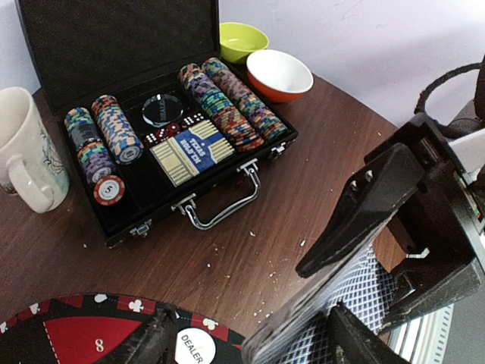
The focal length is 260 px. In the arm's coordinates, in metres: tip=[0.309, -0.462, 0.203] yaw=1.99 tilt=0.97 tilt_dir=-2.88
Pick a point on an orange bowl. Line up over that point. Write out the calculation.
Orange bowl: pixel (280, 76)
Where the gripper would land: (252, 320)
Gap right in the picture ≈ 0.086 m
Gap up in the picture ≈ 0.391 m
Picture right, in the arm's axes = (cos(yaw), sin(yaw)) = (cos(1.99), sin(1.99)) = (-0.407, 0.913)
Picture up, in the arm's axes = (-sin(yaw), cos(yaw)) = (-0.913, -0.407)
Move = gap right * picture right + gap up * picture up = 0.086 * (-0.407, 0.913) + 0.391 * (-0.913, -0.407) = (-0.392, -0.081) m
Goal = tip + move = (0.309, -0.462) + (-0.392, -0.081) = (-0.083, -0.543) m
Length of the move = sqrt((-0.392)^2 + (-0.081)^2) = 0.400 m
Lined up before the move (within 0.02 m)? 0.400 >= 0.02, so no
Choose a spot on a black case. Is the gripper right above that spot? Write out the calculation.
Black case: pixel (125, 49)
Where the gripper would land: (252, 320)
Gap right in the picture ≈ -0.168 m
Gap up in the picture ≈ 0.325 m
Picture right, in the arm's axes = (cos(yaw), sin(yaw)) = (cos(1.99), sin(1.99)) = (-0.407, 0.913)
Picture up, in the arm's axes = (-sin(yaw), cos(yaw)) = (-0.913, -0.407)
Move = gap right * picture right + gap up * picture up = -0.168 * (-0.407, 0.913) + 0.325 * (-0.913, -0.407) = (-0.228, -0.286) m
Goal = tip + move = (0.309, -0.462) + (-0.228, -0.286) = (0.081, -0.748) m
Length of the move = sqrt((-0.228)^2 + (-0.286)^2) = 0.366 m
Lined up (within 0.02 m)? 0.366 >= 0.02, so no
